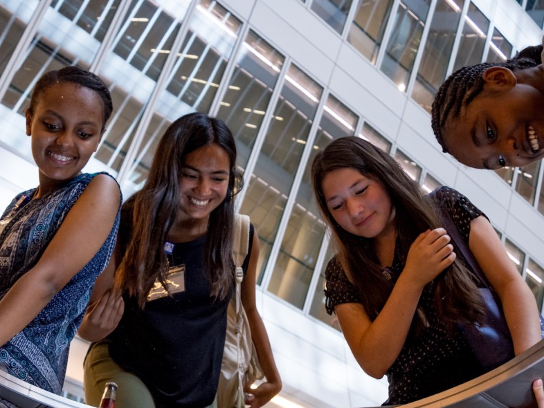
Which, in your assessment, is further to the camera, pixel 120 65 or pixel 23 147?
pixel 120 65

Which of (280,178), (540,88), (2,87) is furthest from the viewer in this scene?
(280,178)

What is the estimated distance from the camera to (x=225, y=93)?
527cm

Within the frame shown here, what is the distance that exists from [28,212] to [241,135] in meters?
3.36

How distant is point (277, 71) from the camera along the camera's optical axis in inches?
196

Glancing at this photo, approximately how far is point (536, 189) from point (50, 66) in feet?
9.37

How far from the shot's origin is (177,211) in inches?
75.4

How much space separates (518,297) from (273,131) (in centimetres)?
347

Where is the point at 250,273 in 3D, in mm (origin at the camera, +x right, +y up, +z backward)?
(-62, -198, -2106)

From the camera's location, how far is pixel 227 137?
2.02m

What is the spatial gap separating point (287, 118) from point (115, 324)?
3.10m

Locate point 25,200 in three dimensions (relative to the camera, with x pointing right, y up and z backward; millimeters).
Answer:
(-554, 8, -1694)

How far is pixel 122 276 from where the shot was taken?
1834mm

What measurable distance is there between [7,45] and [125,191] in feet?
2.68

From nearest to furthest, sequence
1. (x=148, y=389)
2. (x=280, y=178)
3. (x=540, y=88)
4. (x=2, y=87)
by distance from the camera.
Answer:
1. (x=540, y=88)
2. (x=148, y=389)
3. (x=2, y=87)
4. (x=280, y=178)

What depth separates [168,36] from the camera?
507 cm

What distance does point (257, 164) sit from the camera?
16.0 ft

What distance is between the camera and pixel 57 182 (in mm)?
1596

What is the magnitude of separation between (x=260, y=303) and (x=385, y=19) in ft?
6.89

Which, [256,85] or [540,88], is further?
[256,85]

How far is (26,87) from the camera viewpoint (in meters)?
3.06

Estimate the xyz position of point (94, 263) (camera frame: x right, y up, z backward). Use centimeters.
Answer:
(-36, -12, -152)

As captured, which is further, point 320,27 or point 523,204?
point 320,27
